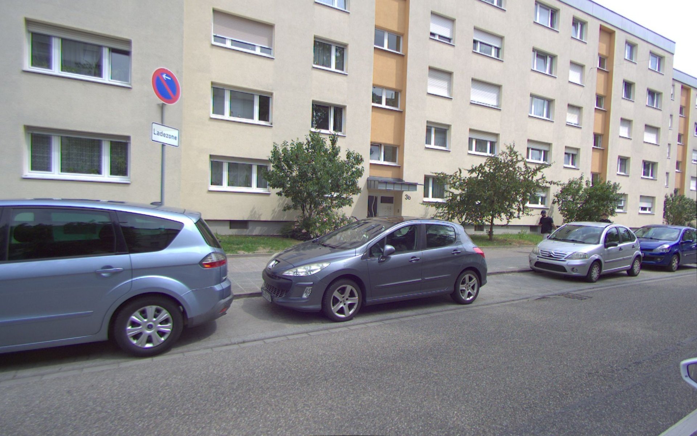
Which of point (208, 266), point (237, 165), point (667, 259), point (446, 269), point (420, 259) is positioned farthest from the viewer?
point (237, 165)

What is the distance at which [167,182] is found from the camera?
11.3m

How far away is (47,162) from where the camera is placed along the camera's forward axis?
10485mm

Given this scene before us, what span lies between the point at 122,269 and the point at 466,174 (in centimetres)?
1927

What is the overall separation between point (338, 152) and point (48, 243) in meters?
13.9

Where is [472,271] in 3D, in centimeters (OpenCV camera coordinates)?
(230, 93, 677)

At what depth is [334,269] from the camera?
521 centimetres

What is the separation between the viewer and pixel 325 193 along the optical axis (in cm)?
1582

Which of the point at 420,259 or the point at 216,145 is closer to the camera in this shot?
the point at 420,259

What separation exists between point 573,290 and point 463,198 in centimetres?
925

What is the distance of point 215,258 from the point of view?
4.47 metres

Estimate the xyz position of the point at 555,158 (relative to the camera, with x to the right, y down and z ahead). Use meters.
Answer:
(13.80, -3.99, 24.12)

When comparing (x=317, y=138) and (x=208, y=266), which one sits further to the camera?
(x=317, y=138)

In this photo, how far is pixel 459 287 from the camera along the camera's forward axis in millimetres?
6576

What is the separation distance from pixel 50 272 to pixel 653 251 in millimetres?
15429

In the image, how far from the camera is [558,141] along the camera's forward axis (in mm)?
24205

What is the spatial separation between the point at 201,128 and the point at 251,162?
2.30 m

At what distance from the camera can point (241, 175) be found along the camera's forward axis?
15351 mm

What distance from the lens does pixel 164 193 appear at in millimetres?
11336

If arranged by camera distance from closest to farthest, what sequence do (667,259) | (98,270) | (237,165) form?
1. (98,270)
2. (667,259)
3. (237,165)

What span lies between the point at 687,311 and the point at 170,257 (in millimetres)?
8227

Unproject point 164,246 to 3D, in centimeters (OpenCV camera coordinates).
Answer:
(-206, 27, 396)

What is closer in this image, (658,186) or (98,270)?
(98,270)
